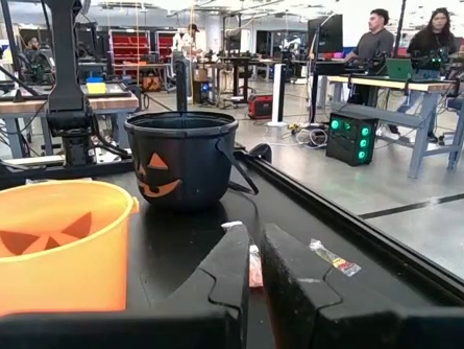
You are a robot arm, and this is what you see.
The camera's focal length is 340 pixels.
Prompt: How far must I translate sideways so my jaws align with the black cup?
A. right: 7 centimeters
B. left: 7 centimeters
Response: B

